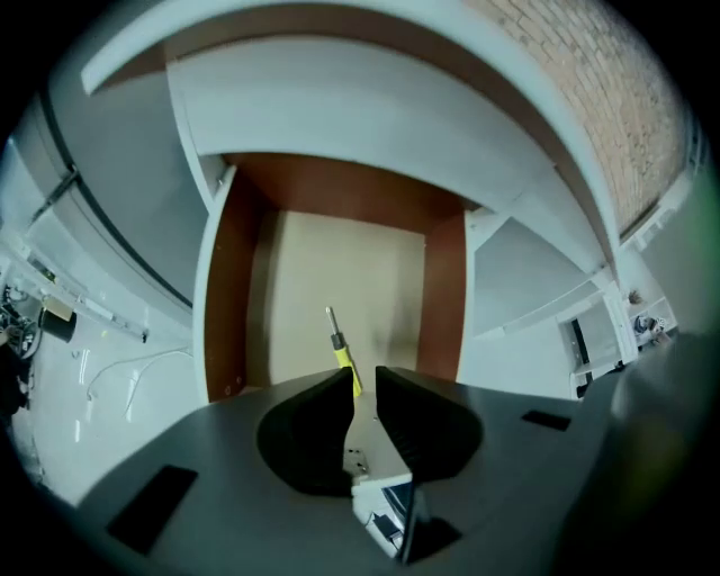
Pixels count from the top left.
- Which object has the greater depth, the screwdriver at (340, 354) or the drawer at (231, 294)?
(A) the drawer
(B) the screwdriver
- (B) the screwdriver
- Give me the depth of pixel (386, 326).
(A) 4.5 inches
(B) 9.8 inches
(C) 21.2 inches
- (B) 9.8 inches
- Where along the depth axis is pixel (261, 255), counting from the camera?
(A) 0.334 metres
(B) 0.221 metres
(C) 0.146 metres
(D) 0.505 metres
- (B) 0.221 metres
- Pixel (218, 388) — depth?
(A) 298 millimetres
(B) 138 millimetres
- (B) 138 millimetres
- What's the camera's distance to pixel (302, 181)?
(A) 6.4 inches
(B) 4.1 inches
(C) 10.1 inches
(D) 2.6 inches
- (A) 6.4 inches
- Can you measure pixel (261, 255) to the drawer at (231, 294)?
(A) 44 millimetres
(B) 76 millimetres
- (B) 76 millimetres
